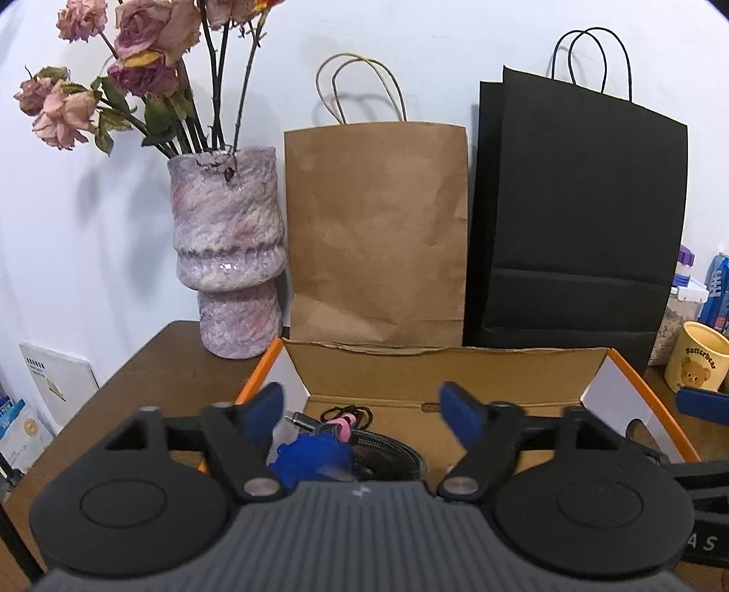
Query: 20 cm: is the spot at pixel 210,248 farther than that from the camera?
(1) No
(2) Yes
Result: (2)
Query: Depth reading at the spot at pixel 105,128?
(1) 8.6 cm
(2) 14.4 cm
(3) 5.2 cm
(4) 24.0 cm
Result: (4)
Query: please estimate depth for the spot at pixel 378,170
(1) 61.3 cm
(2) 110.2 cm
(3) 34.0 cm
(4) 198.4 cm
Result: (3)
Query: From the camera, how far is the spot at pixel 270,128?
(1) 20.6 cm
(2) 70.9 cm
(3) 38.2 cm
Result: (3)
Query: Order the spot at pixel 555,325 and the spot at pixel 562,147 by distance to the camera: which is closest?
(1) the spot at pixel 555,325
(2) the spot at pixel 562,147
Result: (2)
